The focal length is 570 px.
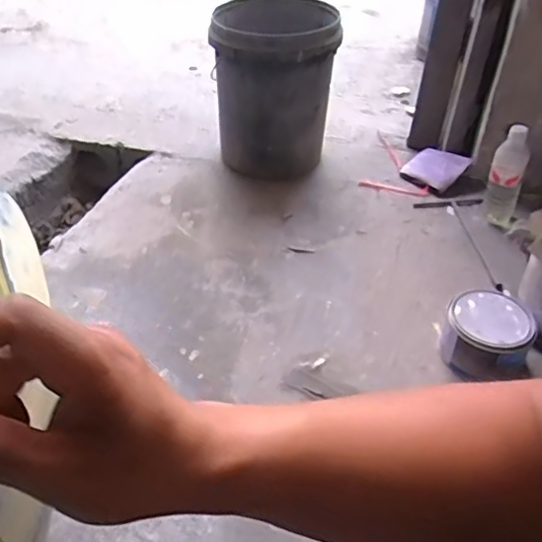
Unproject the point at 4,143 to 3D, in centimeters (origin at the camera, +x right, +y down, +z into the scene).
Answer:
(-73.3, -34.8, 148.0)

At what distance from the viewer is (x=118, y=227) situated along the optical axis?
1256 millimetres

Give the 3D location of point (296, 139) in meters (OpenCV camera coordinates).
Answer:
(0.059, -0.301, 1.291)

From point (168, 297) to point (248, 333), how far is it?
0.165 meters

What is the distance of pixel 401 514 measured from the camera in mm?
307

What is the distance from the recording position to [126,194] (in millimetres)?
1344

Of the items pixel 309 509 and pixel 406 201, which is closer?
pixel 309 509

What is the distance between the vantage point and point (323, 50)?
123.8 cm

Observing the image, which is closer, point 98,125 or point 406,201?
point 406,201

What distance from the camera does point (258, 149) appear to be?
1328mm

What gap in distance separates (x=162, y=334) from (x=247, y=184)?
517 mm

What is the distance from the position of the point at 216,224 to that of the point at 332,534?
101.0 cm

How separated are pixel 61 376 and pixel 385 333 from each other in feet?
2.873

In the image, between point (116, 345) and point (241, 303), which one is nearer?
point (116, 345)

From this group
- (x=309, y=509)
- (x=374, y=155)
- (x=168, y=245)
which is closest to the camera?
(x=309, y=509)

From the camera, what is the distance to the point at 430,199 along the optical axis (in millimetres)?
1377

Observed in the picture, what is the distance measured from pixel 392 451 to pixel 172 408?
119 mm

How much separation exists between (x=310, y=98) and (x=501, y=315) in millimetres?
632

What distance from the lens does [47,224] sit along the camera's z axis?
1.522 metres

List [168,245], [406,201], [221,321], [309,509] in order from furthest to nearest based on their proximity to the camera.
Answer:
[406,201]
[168,245]
[221,321]
[309,509]

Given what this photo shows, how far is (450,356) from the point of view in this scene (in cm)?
98.7

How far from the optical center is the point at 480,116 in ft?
4.544

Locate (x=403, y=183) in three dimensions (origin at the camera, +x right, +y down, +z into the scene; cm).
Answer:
(32.6, -22.0, 143.3)
